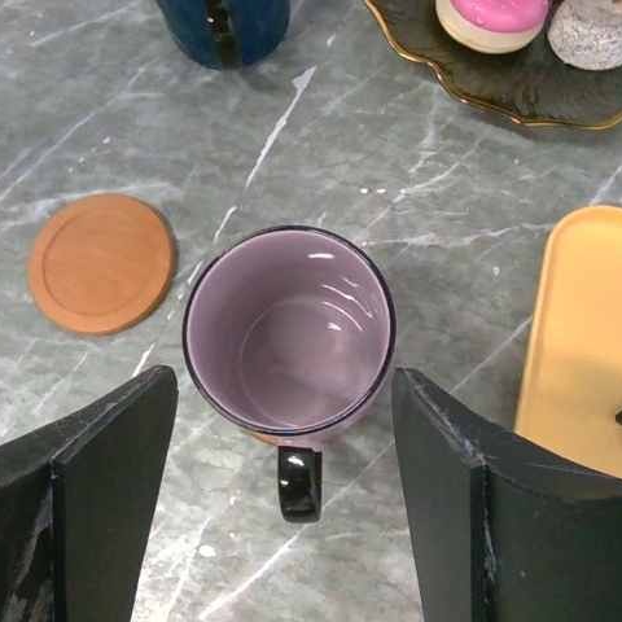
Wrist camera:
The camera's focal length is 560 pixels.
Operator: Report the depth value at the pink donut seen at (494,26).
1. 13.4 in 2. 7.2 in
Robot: 1. 13.4 in
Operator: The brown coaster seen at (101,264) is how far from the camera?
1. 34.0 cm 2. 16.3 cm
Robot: 1. 34.0 cm
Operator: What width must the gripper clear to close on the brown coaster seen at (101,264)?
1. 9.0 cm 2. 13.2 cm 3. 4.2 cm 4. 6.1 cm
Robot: 1. 9.0 cm
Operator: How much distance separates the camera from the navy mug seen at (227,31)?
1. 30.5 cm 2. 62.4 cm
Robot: 1. 30.5 cm
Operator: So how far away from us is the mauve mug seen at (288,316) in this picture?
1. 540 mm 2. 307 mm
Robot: 2. 307 mm
